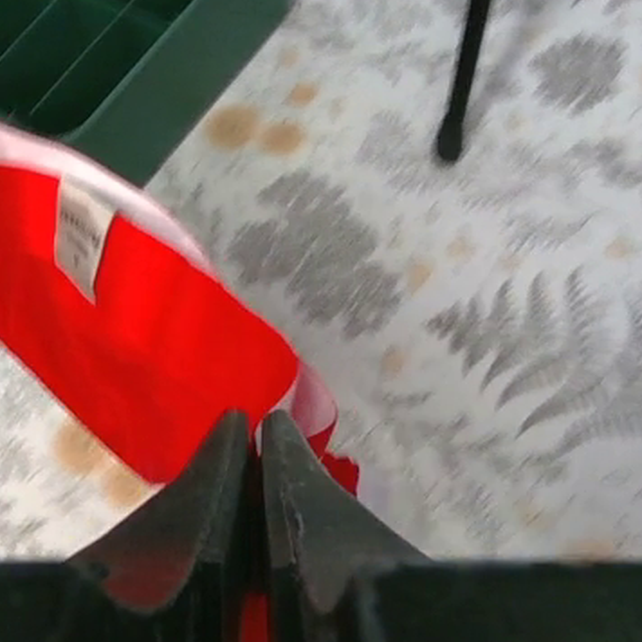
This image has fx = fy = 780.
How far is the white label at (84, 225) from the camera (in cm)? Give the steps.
True size ≈ 3.4 cm
Edge pixels: (80, 288), (87, 191)
Apparent size = √((87 − 80)² + (288 − 191)²) = 97 px
Distance from the camera = focal length × true size / apparent size = 780 × 3.4 / 97 = 27.3 cm
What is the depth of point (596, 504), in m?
0.386
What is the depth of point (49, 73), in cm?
56.1
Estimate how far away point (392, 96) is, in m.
0.523
